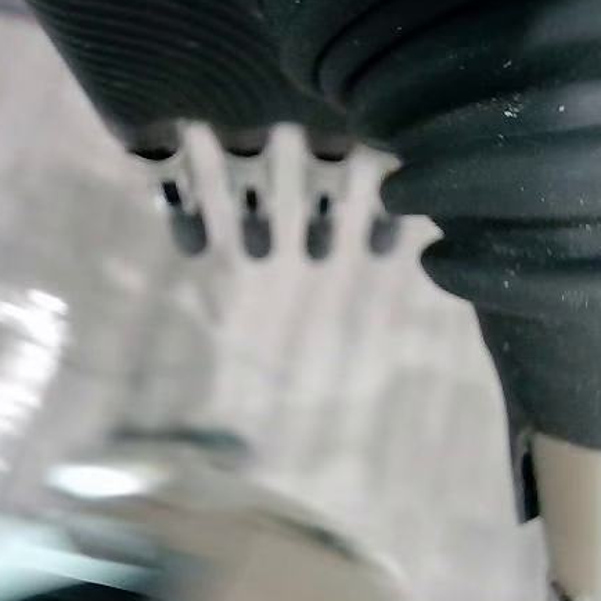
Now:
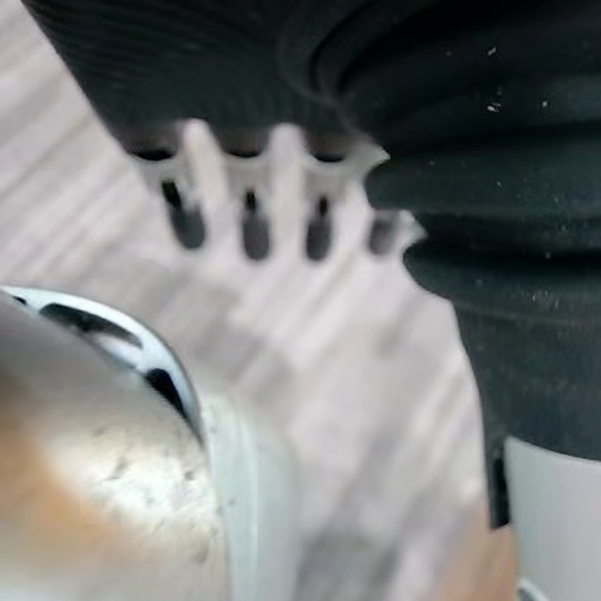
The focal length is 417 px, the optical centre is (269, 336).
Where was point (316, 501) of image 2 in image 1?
[467, 459]
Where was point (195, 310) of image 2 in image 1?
[318, 355]
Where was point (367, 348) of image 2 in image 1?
[463, 319]
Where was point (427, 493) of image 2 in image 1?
hidden
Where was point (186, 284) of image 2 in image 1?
[301, 337]
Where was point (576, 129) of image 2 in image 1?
on the gripper
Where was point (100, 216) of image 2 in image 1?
[212, 314]
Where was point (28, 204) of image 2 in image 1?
[154, 332]
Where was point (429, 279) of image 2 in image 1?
on the gripper
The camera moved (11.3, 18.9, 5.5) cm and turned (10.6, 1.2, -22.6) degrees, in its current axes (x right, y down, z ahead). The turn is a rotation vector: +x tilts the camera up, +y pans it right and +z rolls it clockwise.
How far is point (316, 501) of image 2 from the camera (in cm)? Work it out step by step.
In image 1: (467, 459)
Lens distortion: small
Corrected for the turn = (467, 459) rotated by (-10.6, -1.2, 22.6) degrees = (391, 619)
Parallax in y = 619 - 501 = 118 px
Pixels from centre = 619 - 336 = 283 px
Depth = (focal length * move down - pixels from centre * move ahead) / parallax = (417 * 18.9 - 283 * 5.5) / 118 = (7881.3 - 1556.5) / 118 = 6324.8 / 118 = 53.6 cm
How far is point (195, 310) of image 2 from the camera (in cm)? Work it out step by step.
In image 1: (318, 355)
Lens distortion: small
Corrected for the turn = (318, 355) rotated by (-10.6, -1.2, 22.6) degrees = (284, 448)
Parallax in y = 448 - 310 = 138 px
Pixels from centre = 448 - 336 = 112 px
Depth = (focal length * move down - pixels from centre * move ahead) / parallax = (417 * 18.9 - 112 * 5.5) / 138 = (7881.3 - 616) / 138 = 7265.3 / 138 = 52.6 cm
